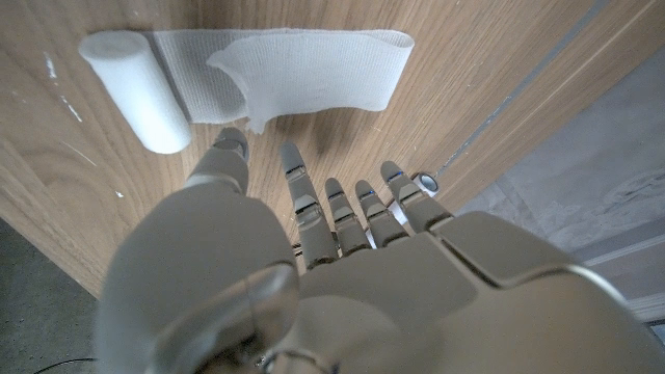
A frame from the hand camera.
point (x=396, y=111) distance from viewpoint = 22.5 cm
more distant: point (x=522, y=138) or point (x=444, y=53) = point (x=522, y=138)
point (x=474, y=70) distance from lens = 22.3 cm
